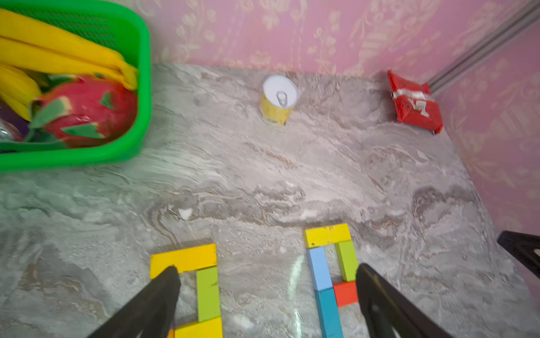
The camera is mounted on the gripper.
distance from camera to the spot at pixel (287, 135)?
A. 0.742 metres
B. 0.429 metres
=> B.
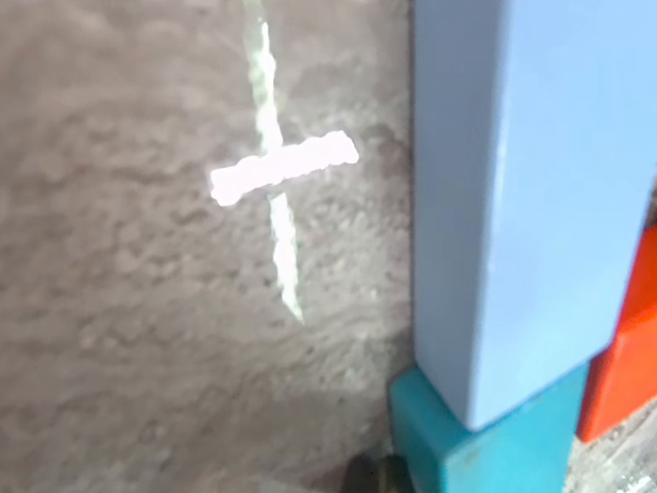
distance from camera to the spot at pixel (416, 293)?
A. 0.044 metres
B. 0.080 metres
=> B.
